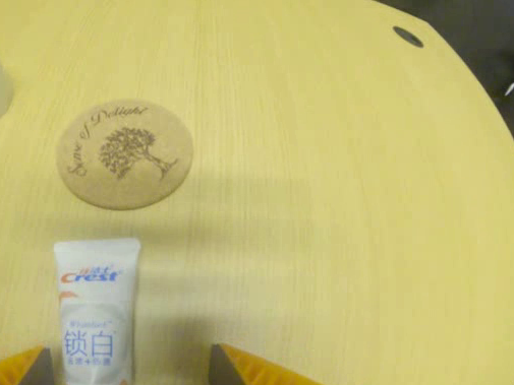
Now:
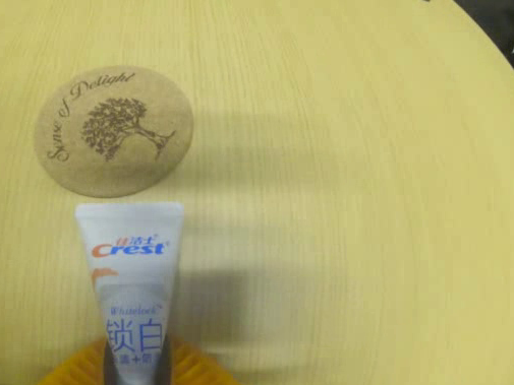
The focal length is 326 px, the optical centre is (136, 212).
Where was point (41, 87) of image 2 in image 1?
[64, 111]
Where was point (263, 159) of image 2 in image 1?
[249, 188]
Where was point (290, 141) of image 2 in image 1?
[274, 174]
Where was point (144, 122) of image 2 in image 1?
[152, 150]
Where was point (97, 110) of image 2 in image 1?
[113, 136]
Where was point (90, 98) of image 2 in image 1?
[107, 125]
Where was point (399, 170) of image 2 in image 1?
[370, 203]
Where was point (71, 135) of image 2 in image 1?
[89, 155]
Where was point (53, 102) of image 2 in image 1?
[75, 124]
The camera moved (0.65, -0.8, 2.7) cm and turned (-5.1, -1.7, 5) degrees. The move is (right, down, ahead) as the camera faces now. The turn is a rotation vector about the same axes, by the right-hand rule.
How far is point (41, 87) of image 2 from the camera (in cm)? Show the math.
In image 1: (64, 111)
Lens distortion: too large to triangulate
Depth ≈ 17.3 cm
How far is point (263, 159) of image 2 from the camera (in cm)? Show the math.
In image 1: (249, 188)
Lens distortion: too large to triangulate
Depth ≈ 14.6 cm
